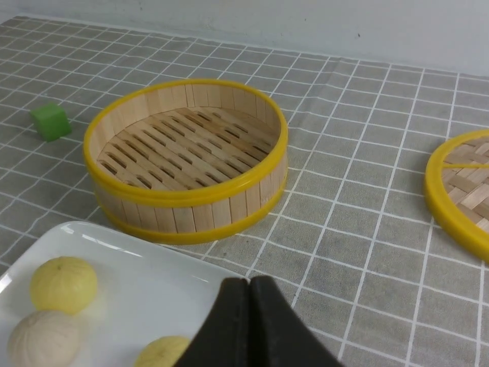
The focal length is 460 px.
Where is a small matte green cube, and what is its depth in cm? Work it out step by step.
Location: (50, 121)
Opposite edges: (44, 105), (58, 138)
Apparent size = √((58 - 44)² + (138 - 105)²) = 36 px
Actual size ≈ 4.6 cm
Depth = focal length × actual size / apparent size = 460 × 4.6 / 36 = 58.8 cm
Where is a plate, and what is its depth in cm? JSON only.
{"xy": [159, 284], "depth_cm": 42.8}
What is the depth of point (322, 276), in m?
0.433
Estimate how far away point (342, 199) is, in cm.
51.0
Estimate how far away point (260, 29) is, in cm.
82.1
